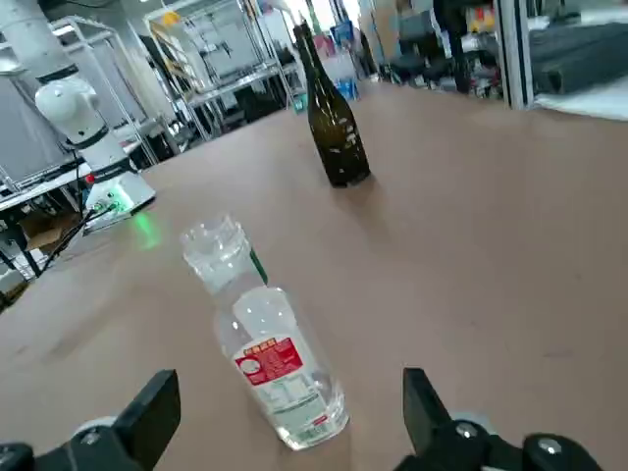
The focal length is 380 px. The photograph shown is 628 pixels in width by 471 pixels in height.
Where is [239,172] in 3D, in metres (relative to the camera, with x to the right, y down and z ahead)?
(-0.224, -0.193, 1.130)

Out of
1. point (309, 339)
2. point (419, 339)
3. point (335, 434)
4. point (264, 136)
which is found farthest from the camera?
point (264, 136)

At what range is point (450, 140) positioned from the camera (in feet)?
2.499

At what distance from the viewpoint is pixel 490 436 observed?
103 mm

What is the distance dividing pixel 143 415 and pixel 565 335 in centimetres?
32.8

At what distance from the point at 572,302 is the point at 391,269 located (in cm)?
19.3

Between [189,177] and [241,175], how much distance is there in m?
0.316

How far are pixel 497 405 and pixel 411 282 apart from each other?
6.91 inches

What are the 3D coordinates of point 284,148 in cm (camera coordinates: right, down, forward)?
(-9.8, -27.7, 118.8)

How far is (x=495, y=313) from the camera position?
36.0 centimetres

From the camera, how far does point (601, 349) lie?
0.961ft

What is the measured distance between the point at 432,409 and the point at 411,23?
1.720m

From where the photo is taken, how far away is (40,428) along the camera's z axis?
0.447 m

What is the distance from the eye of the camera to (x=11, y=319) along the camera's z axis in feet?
2.507

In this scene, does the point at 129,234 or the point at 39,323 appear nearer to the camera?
the point at 39,323

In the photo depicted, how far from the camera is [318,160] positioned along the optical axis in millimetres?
958

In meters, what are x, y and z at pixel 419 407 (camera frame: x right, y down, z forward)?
(0.035, 0.057, 0.127)

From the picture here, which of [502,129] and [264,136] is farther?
[264,136]

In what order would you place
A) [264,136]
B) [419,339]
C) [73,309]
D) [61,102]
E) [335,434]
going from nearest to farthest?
[335,434]
[419,339]
[73,309]
[61,102]
[264,136]

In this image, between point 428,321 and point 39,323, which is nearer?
point 428,321

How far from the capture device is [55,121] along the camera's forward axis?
0.990m

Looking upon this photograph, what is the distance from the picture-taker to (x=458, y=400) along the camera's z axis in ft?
0.978

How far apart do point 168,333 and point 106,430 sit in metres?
0.449
